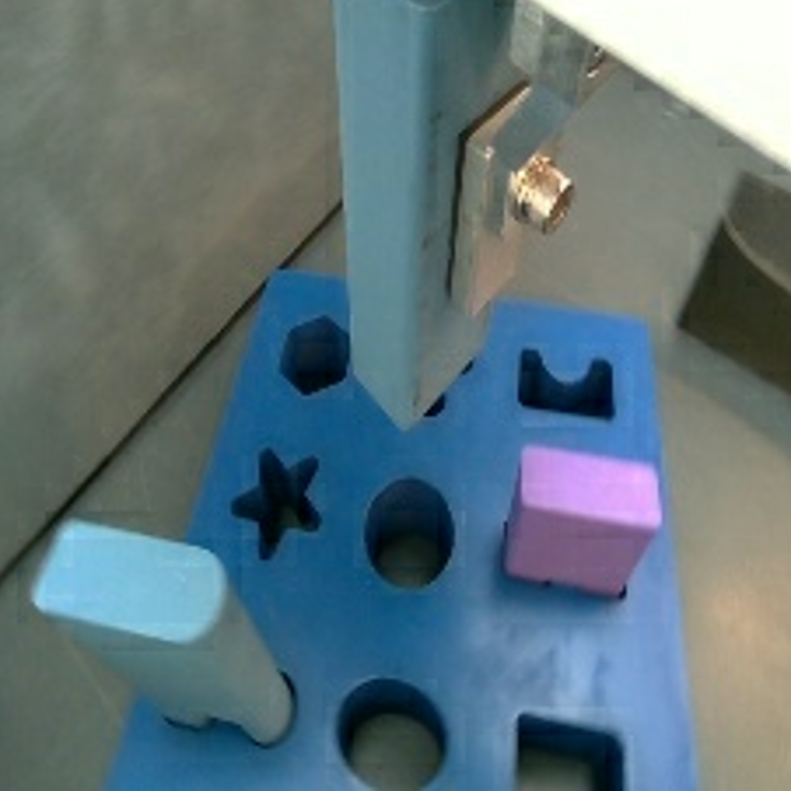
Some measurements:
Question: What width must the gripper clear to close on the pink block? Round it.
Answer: 5 cm

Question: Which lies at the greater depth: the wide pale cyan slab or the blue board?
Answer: the blue board

